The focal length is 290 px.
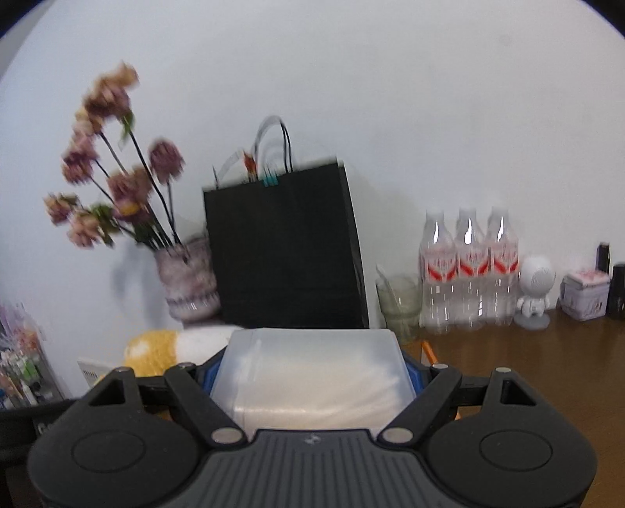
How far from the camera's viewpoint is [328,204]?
421 millimetres

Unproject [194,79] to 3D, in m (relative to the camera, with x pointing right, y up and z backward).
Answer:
(-0.271, 0.460, -0.499)

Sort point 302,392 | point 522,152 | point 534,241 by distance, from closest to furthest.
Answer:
point 302,392, point 522,152, point 534,241

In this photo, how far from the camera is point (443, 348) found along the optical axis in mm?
462

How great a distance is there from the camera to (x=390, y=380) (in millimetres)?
96

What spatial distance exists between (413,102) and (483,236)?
27.7cm

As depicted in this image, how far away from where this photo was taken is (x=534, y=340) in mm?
403

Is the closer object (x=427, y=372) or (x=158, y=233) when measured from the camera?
(x=427, y=372)

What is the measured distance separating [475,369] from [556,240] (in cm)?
34.2

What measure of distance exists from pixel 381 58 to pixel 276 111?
0.769 ft

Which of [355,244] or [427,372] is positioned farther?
[355,244]

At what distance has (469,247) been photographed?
45.3cm

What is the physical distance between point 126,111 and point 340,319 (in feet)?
1.53

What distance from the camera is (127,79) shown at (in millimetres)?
266

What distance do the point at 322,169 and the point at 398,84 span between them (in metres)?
0.25

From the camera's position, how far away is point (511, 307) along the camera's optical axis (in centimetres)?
47.7

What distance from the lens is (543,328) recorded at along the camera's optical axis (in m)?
0.42

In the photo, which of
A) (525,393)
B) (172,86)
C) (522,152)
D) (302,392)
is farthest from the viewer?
(172,86)

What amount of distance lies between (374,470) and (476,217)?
1.675 ft

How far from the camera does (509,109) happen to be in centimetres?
39.0

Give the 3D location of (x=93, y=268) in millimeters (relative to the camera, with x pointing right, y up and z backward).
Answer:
(-719, 43, -745)

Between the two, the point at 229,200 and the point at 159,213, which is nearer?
the point at 229,200

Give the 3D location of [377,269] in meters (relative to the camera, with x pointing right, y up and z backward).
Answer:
(0.123, 0.025, -0.553)
